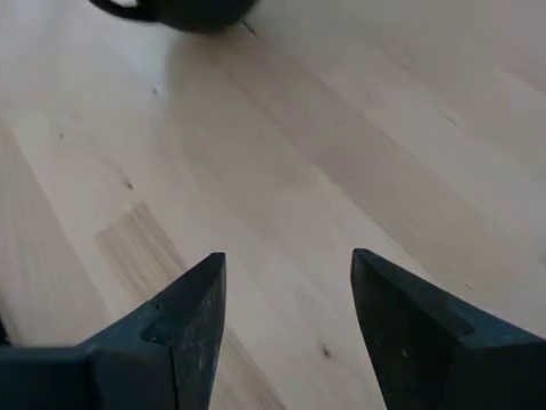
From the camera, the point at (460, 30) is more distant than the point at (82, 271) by 0.07 m.
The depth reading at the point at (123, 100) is 0.25 m.
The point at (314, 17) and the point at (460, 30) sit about 0.10 m from each other.
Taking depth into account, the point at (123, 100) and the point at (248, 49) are 0.10 m apart.
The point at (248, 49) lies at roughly 0.27 m from the camera.
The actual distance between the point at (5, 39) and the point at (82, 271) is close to 0.23 m.
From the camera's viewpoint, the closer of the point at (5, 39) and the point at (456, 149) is the point at (456, 149).
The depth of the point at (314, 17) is 0.28 m.
